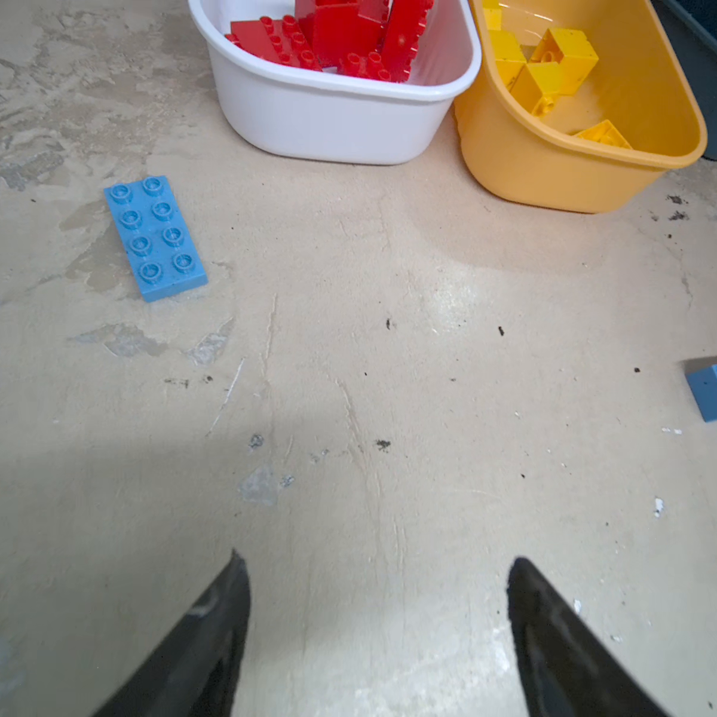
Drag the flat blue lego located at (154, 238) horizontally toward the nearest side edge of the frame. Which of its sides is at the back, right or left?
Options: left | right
right
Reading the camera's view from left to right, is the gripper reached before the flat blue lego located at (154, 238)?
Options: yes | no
no
